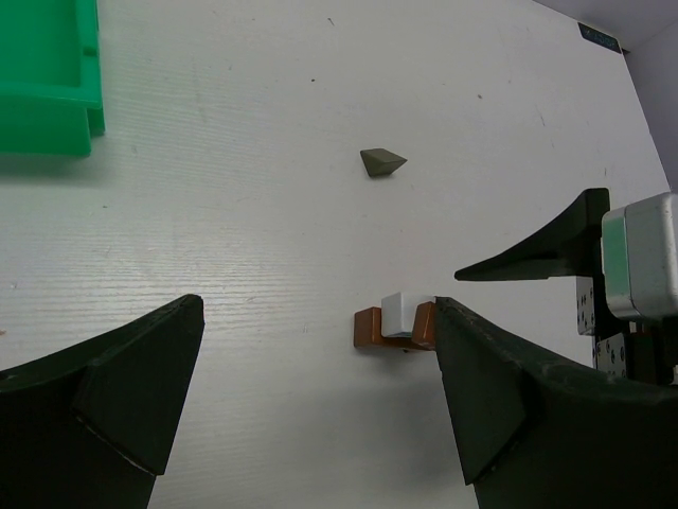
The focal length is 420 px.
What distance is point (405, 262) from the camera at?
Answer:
approx. 15.5 inches
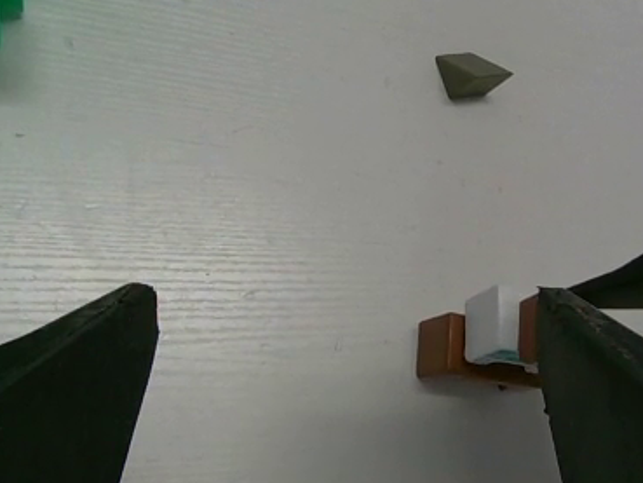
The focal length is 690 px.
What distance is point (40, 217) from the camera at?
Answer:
approx. 11.9 inches
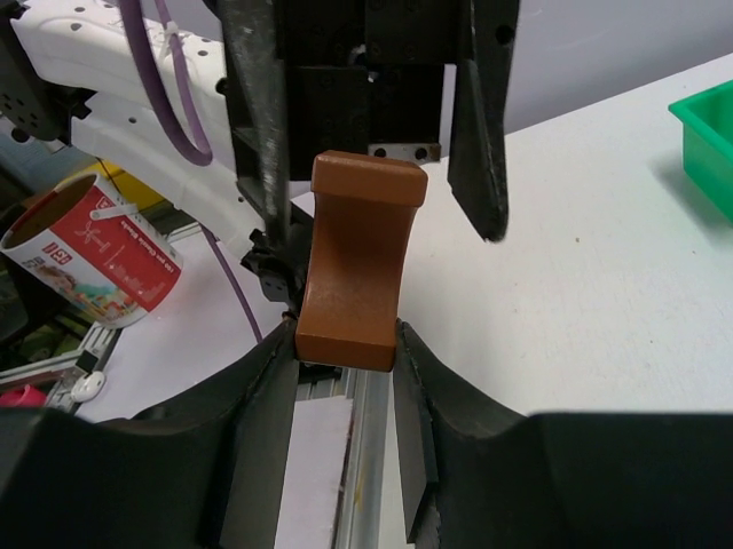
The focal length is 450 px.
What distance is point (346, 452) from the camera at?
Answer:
approx. 16.6 inches
